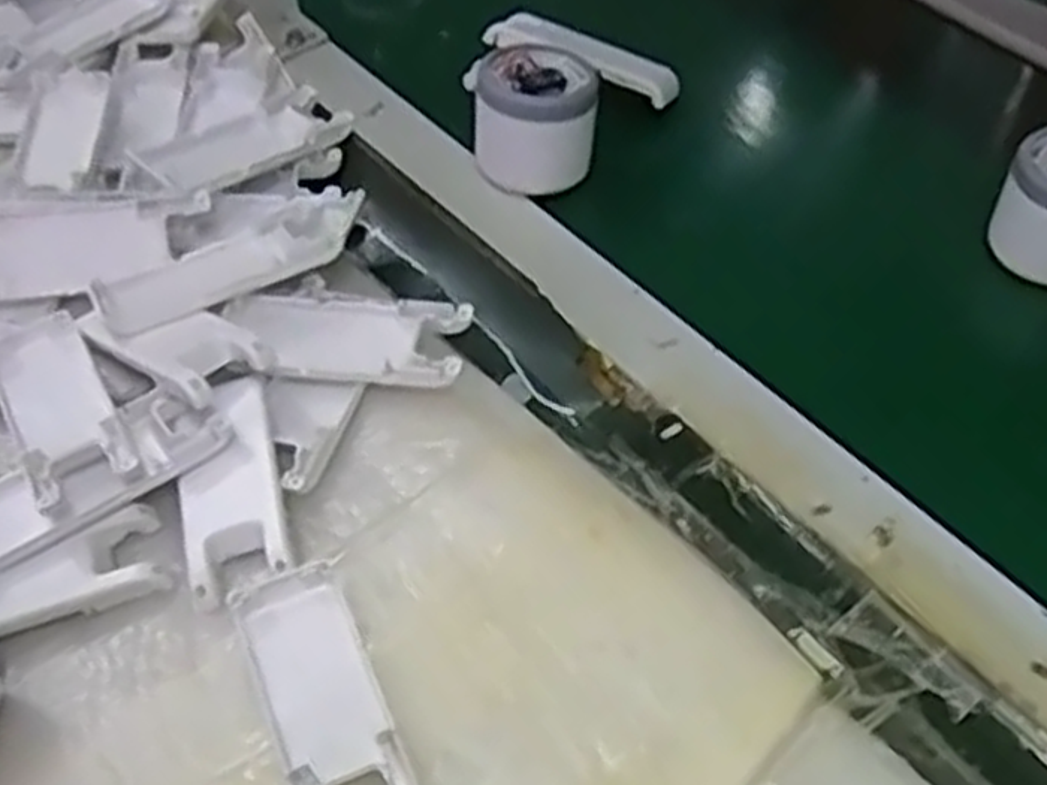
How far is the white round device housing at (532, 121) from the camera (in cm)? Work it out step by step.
Edge pixels: (530, 44), (530, 197)
Physical span ≈ 7.7 cm
Span in pixels = 197 - 44 = 153 px
Focal length ≈ 1090 px
Distance = focal length * physical span / span in pixels = 1090 * 7.7 / 153 = 54.9 cm
